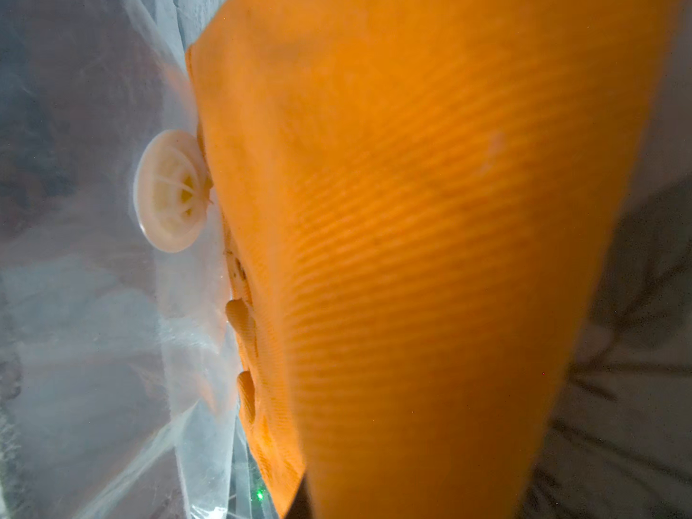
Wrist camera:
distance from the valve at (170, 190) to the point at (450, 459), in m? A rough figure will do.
~0.15 metres
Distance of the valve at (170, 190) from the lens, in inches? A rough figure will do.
I'd estimate 6 inches.
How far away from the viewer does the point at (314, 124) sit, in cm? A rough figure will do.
Approximately 6 centimetres.
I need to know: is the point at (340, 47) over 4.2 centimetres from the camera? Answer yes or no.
Yes.
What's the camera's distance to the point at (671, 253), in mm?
It's 38 millimetres away.
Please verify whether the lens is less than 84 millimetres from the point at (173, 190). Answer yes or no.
No.
